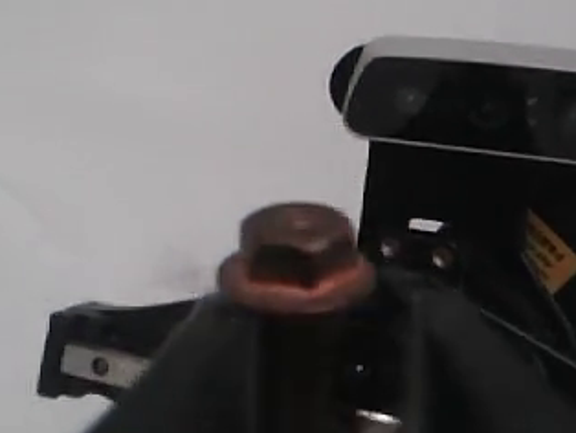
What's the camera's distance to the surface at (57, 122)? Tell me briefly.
Roughly 72.6cm from the viewpoint.
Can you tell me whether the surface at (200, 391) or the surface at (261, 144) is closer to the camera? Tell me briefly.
The surface at (200, 391), it seems.
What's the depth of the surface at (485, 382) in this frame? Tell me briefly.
Its depth is about 9.3cm.
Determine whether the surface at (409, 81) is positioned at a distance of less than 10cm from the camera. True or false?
False.
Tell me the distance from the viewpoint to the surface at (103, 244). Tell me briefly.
75.3cm, roughly.
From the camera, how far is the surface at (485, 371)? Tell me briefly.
Roughly 9.4cm.
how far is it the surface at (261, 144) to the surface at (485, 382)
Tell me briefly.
Best guess: 63.0cm.
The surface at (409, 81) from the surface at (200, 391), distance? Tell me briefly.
Roughly 16.0cm in a straight line.
